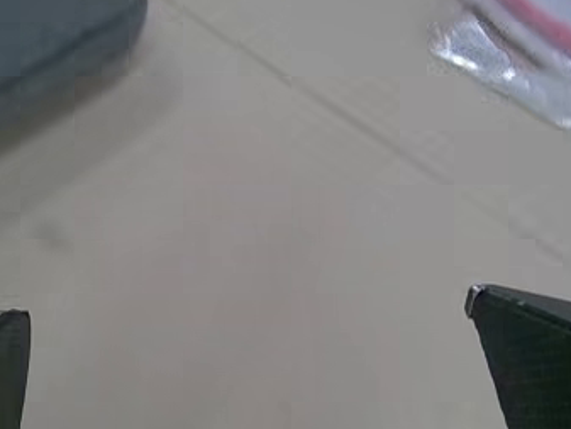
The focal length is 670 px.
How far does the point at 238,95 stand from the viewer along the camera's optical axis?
0.949 feet

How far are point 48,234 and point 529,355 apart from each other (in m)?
0.162

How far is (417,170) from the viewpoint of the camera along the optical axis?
306mm

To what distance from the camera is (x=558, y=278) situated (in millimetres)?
297

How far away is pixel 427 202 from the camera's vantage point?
295 millimetres

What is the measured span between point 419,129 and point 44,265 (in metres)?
0.193

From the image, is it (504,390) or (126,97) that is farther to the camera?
(126,97)

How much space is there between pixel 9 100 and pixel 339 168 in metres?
0.139

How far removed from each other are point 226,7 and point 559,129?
187 mm

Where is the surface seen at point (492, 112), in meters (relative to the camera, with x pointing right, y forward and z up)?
(0.104, 0.362, 0.051)

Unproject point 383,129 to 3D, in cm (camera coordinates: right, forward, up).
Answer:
(4.4, 31.6, 3.8)

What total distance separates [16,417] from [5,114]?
0.451 ft

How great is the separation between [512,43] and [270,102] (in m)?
0.181

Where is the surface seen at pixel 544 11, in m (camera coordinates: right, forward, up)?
(0.146, 0.414, 0.116)

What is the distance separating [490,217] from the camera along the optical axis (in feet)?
1.003

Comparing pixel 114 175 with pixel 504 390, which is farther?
pixel 114 175

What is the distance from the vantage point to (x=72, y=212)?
218mm

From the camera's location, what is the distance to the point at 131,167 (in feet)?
0.793

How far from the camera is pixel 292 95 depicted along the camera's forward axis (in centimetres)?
30.4

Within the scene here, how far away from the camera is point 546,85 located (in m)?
0.395
